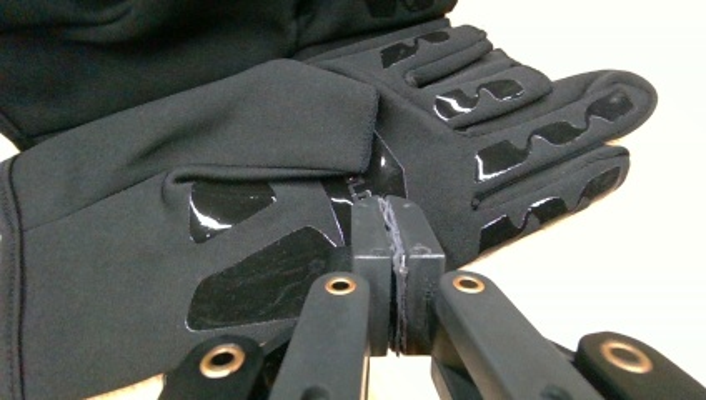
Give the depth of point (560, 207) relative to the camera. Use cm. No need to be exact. Relative to the camera, point (560, 207) sits at a depth of 13 cm.
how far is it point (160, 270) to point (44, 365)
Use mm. Taking depth into account, point (160, 270) and point (44, 365) are 41 mm apart.
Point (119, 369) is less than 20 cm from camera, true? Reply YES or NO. YES
